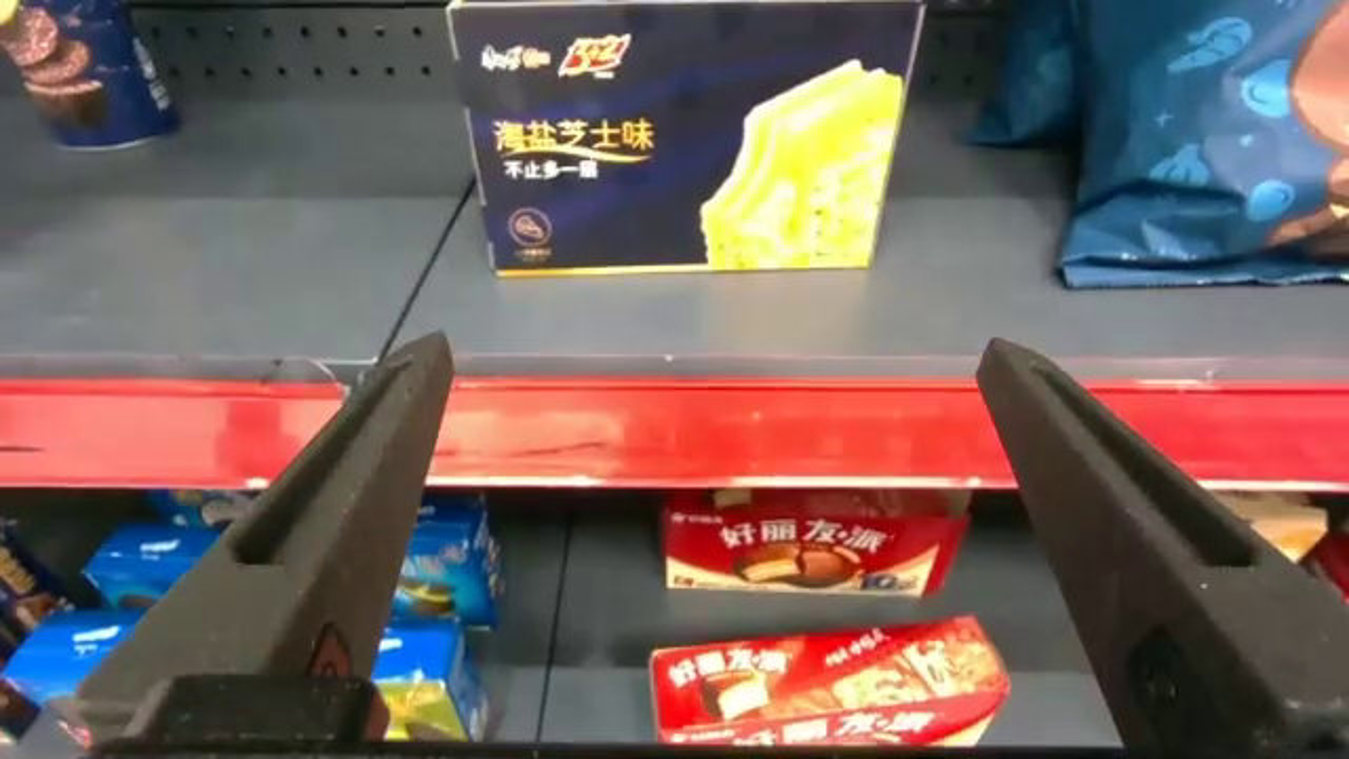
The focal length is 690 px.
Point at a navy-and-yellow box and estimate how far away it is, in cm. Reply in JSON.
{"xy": [686, 138], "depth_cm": 29.6}
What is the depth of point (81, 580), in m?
0.617
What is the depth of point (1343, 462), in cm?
28.2
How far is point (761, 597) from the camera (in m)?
0.650
